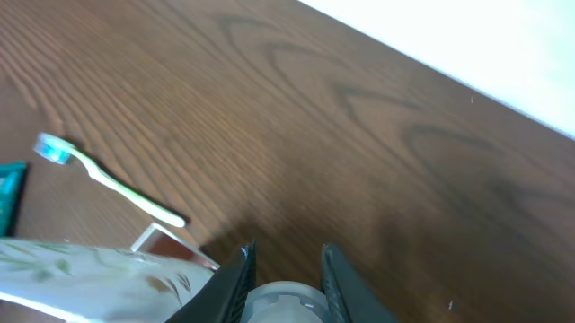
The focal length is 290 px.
Work out how far the spot at (423, 178) is from the camera's viewpoint. I need it in centimeters. Number only.
=> 29.4
Depth reading at the spot at (319, 84), in centimeters? Number only.
=> 35.2
Camera-to-spot at (85, 144) range, in centimeters? Number only.
=> 32.1
depth from camera for the spot at (200, 200)
I need it in centimeters. Number only.
=> 28.9
how far away is the spot at (229, 183) from the camera in this shot
I need it in centimeters. Number only.
=> 29.7
Please tell me the depth of the spot at (91, 100) as seen from the camera. I need it in centimeters. Number only.
=> 35.0
What's the camera depth reading for the spot at (340, 20), in centimeters? Number only.
=> 39.9
